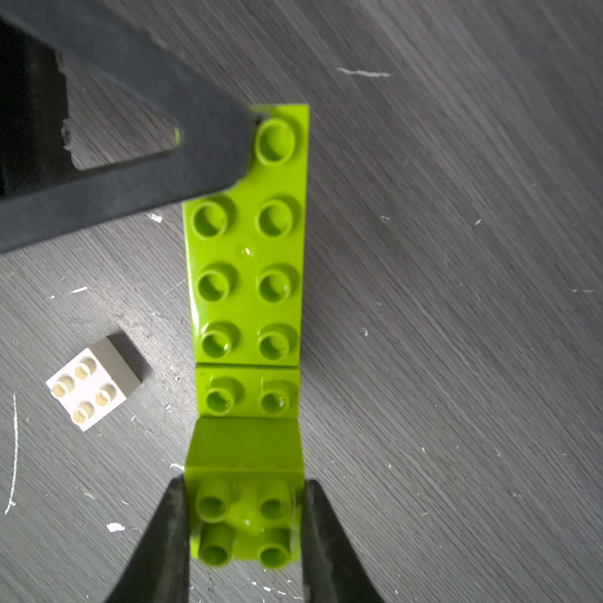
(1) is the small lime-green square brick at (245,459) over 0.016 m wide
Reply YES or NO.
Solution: YES
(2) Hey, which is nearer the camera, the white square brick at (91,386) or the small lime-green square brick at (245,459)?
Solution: small lime-green square brick
